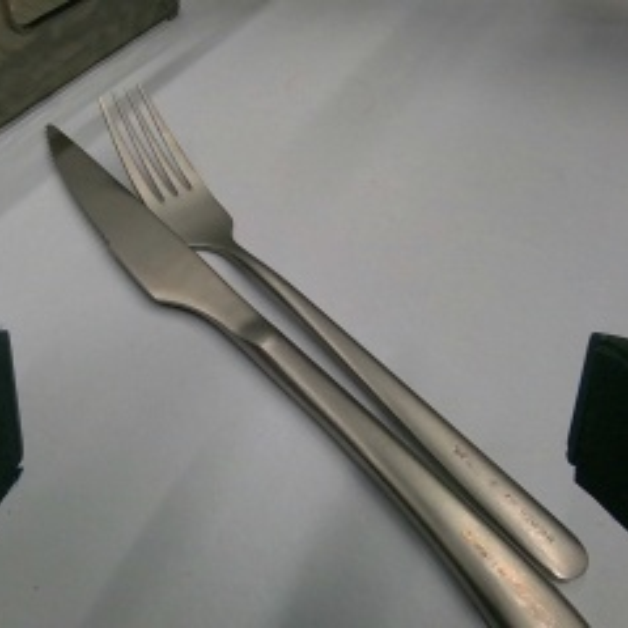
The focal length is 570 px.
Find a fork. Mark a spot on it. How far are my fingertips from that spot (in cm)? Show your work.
Where the fingertips would meet: at (292, 352), depth ≈ 11.4 cm
Fork: at (168, 184), depth ≈ 20.6 cm
Ahead = object depth − fingertip depth = 20.6 − 11.4 = 9.2 cm
Right of the fingertips ≈ -3.7 cm
Down from the fingertips ≈ -5.5 cm
Straight-line distance = √(ahead² + right² + down²) = √(9.2² + (-3.7)² + (-5.5)²) = 11.3 cm
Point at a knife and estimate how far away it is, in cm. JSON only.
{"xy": [514, 595], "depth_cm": 12.6}
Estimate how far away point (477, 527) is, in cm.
13.4
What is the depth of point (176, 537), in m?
0.13
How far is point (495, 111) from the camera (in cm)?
25.9
